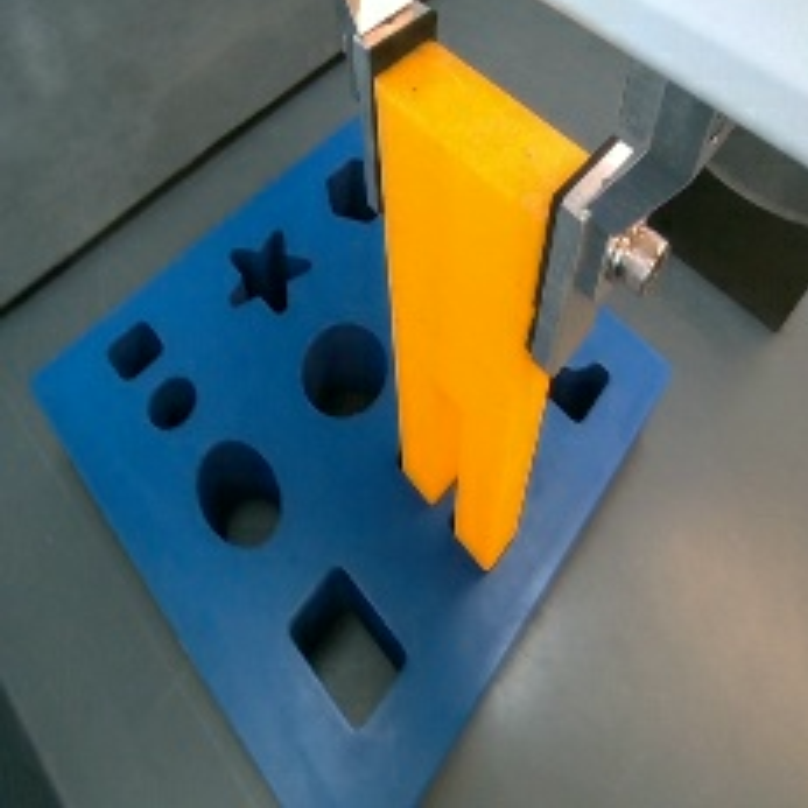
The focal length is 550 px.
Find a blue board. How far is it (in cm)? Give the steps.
Pixel: (250, 383)
Endpoints: (117, 312), (526, 617)
Size in the image = sqrt((526 - 117)**2 + (617 - 312)**2) = 510 px
Real size ~ 23.0 cm
Distance = focal length * real size / size in the image = 550 * 23.0 / 510 = 24.8 cm
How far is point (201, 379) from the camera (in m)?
0.27
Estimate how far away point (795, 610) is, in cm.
28.1
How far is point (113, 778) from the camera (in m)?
0.23
